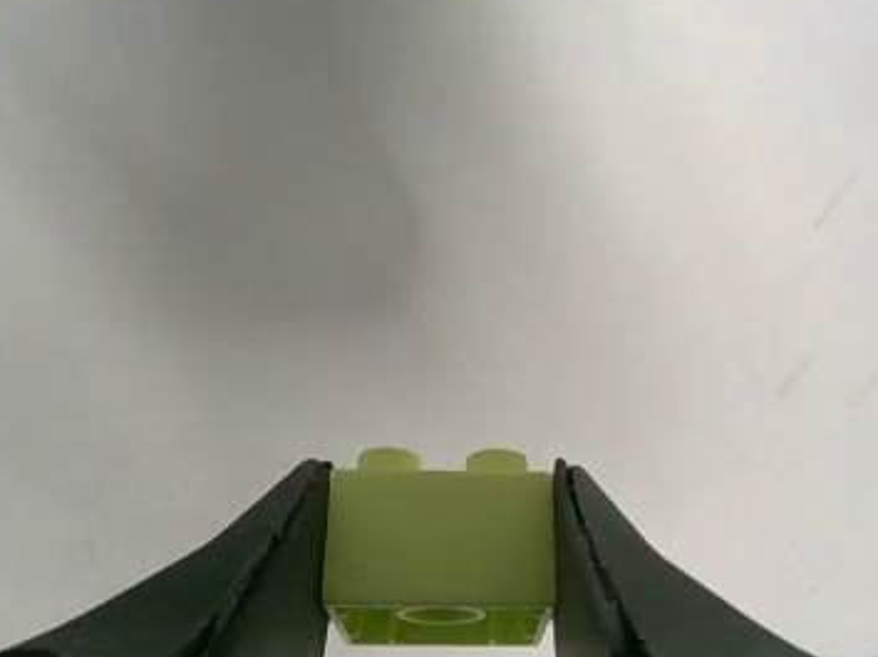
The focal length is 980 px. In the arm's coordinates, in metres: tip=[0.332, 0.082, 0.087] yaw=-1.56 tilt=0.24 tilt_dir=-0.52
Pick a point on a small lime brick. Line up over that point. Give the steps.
Small lime brick: pixel (440, 549)
Going straight down, the gripper lands at: (445, 484)
Error right in the image: about -0.002 m
Error up in the image: about 0.004 m
Image right, in the arm's axes = (cos(yaw), sin(yaw)) = (cos(-1.56), sin(-1.56)) = (0.011, -1.000)
Image up, in the arm's axes = (-sin(yaw), cos(yaw)) = (1.000, 0.011)
Move = error right * image right + error up * image up = -0.002 * (0.011, -1.000) + 0.004 * (1.000, 0.011) = (0.004, 0.002) m
Goal = tip + move = (0.332, 0.082) + (0.004, 0.002) = (0.336, 0.084) m
Length of the move = sqrt(0.004^2 + 0.002^2) = 0.004 m
Lined up already (within 0.02 m)? 0.004 < 0.02, so yes
